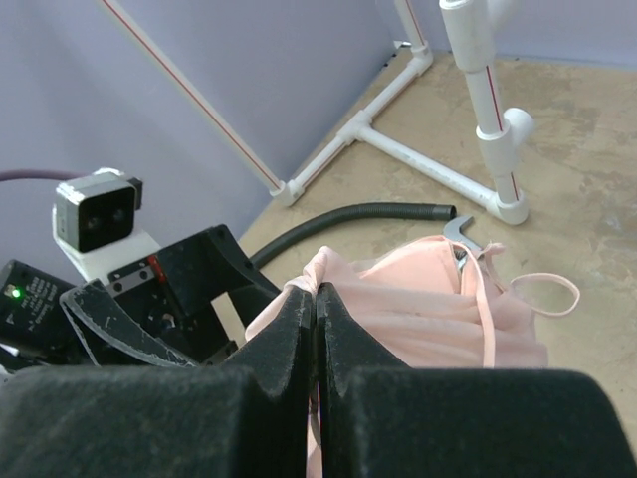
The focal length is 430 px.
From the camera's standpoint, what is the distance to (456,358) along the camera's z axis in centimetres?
18.0

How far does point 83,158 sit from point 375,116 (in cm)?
50.6

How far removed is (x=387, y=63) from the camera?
3.190ft

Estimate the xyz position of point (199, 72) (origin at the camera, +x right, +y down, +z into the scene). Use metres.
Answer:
(-0.197, -0.276, 0.718)

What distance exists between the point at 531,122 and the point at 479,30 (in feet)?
0.499

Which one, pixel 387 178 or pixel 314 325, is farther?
pixel 387 178

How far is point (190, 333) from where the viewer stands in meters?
0.303

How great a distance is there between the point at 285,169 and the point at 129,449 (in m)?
0.883

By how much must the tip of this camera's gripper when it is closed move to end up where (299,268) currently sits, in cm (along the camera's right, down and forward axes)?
(-3.1, 3.1, 57.0)

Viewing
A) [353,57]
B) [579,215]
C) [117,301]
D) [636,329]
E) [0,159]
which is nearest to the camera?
[117,301]

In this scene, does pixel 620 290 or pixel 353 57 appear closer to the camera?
pixel 620 290

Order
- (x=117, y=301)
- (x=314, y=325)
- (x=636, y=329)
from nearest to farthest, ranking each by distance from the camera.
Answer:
(x=314, y=325) → (x=117, y=301) → (x=636, y=329)

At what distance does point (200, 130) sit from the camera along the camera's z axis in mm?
762

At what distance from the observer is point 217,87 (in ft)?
2.451

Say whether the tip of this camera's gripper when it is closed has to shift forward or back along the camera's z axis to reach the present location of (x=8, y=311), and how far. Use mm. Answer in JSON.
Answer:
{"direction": "forward", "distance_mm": 129}

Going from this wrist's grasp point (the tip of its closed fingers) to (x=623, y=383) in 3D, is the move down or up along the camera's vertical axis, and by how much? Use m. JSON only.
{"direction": "down", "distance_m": 0.125}

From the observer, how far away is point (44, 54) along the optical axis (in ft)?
1.914

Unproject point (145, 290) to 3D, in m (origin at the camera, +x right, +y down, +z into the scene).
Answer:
(-0.115, 0.034, 0.287)

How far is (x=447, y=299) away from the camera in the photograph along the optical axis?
193 mm

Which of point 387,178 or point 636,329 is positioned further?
point 387,178

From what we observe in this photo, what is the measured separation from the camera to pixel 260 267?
75.9 centimetres

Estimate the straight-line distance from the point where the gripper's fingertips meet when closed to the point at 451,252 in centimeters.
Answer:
8.4

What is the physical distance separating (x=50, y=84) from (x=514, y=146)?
1.998ft

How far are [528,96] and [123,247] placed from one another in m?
0.641

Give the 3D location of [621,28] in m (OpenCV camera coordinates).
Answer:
(0.423, -0.294, 0.601)

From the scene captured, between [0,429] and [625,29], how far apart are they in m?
0.786

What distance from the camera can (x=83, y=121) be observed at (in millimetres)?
640
